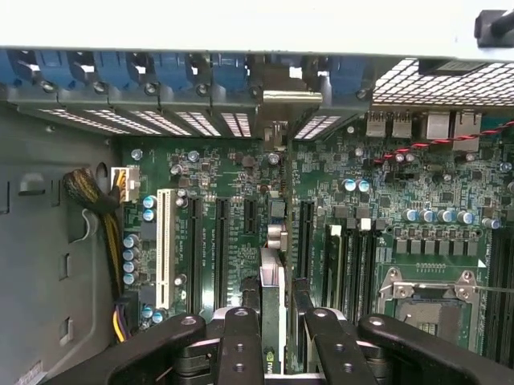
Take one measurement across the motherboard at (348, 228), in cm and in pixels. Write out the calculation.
True size: about 27.7 cm
Edges: (123, 213), (493, 239)
Size in pixels = sqrt((493 - 123)^2 + (239 - 213)^2) = 371 px
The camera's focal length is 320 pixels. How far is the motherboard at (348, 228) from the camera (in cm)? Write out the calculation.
Distance from the camera = focal length * true size / size in pixels = 320 * 27.7 / 371 = 23.9 cm
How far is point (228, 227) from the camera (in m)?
0.235
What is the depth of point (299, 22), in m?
0.080
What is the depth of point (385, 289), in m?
0.235
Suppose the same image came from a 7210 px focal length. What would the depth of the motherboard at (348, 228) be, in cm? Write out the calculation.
Distance from the camera = focal length * true size / size in pixels = 7210 * 27.7 / 371 = 538.3 cm
